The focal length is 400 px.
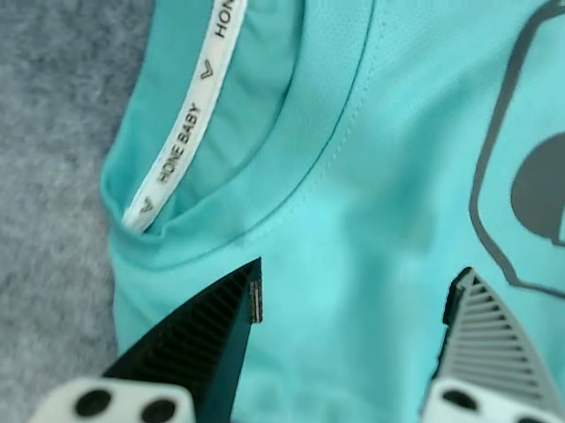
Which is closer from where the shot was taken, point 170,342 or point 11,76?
point 170,342

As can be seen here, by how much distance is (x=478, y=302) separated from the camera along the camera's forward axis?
0.336 feet

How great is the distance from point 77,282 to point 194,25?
102 millimetres

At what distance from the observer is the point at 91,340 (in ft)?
0.52

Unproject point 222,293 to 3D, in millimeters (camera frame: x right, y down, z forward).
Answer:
(-16, 23, 110)

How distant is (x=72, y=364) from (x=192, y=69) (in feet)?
0.42

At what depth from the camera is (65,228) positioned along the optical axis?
144 millimetres

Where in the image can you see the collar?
[291,150]

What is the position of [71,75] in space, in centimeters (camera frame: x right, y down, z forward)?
(-6.7, -4.3, 12.7)

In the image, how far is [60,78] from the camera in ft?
0.42

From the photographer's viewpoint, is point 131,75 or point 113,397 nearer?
point 113,397

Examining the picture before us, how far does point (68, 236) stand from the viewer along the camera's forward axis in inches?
5.71

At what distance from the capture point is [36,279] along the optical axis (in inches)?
5.93

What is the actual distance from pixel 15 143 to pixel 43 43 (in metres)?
0.04

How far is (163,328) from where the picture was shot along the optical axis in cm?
9.4

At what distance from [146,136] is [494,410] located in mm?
118

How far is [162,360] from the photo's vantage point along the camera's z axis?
86 mm

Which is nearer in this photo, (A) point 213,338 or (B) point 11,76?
(A) point 213,338
